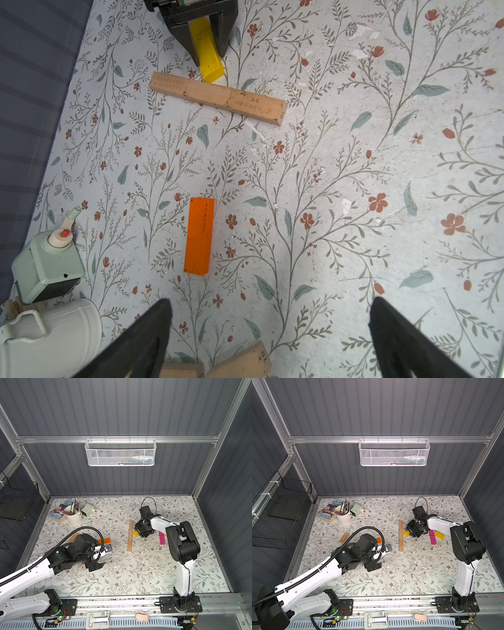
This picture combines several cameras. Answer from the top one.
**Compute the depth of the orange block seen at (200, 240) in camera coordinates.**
Estimated at 26.3 centimeters.

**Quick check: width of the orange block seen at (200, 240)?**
About 3.2 centimeters across.

